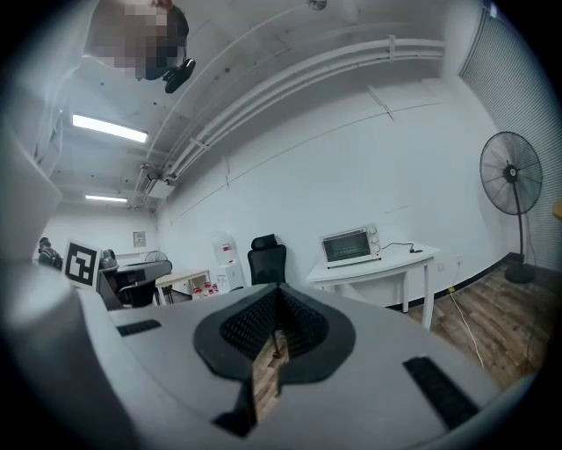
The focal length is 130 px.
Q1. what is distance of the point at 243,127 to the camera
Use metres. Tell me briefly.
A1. The point at 243,127 lies at roughly 1.96m from the camera.

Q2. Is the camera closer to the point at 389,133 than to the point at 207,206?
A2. Yes

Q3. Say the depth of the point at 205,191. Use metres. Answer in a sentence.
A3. The distance from the camera to the point at 205,191 is 2.34m.

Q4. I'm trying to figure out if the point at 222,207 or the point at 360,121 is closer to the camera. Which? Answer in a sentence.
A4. Between the point at 360,121 and the point at 222,207, the nearer to the camera turns out to be the point at 360,121.

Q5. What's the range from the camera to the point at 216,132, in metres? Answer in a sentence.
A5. The range from the camera to the point at 216,132 is 1.59m.

